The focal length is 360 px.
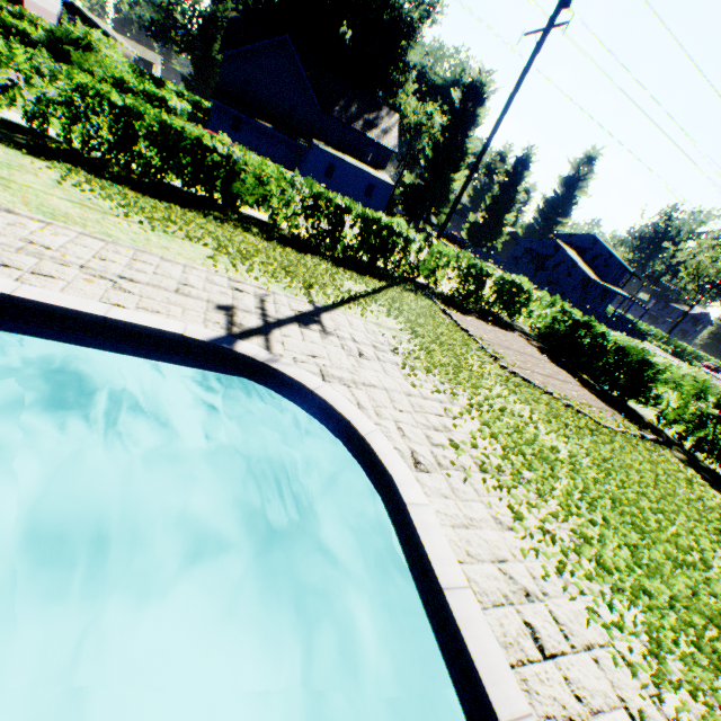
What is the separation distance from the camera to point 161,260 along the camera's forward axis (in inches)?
243

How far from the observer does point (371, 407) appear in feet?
16.6

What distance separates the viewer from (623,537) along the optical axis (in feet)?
16.1

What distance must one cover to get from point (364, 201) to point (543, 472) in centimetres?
4182

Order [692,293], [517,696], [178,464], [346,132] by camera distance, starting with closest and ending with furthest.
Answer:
[517,696] < [178,464] < [346,132] < [692,293]

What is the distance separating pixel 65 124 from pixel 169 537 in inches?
403

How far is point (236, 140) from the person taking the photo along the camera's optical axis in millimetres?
39688

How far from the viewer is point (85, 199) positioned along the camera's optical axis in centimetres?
702

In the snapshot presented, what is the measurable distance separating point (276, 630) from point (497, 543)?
130 inches

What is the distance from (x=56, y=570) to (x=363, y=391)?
4.46 metres

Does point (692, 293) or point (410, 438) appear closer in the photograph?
point (410, 438)

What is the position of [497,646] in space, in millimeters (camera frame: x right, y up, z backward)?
(1059, -2209, -2789)

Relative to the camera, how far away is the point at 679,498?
274 inches

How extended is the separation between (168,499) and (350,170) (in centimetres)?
4126

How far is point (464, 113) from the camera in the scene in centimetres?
3500

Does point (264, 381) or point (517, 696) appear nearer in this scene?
point (517, 696)

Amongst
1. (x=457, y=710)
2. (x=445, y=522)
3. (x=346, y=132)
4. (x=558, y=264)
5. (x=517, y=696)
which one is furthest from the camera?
(x=558, y=264)

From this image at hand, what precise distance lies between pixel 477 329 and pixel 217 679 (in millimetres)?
10940

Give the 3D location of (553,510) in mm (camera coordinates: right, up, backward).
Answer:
(2546, -1982, -4750)

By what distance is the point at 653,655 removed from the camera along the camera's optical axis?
3.43 m

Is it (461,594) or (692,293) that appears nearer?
(461,594)

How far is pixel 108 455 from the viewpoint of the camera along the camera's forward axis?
5254mm

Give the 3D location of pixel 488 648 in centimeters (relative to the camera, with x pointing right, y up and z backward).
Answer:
(97, -219, -274)
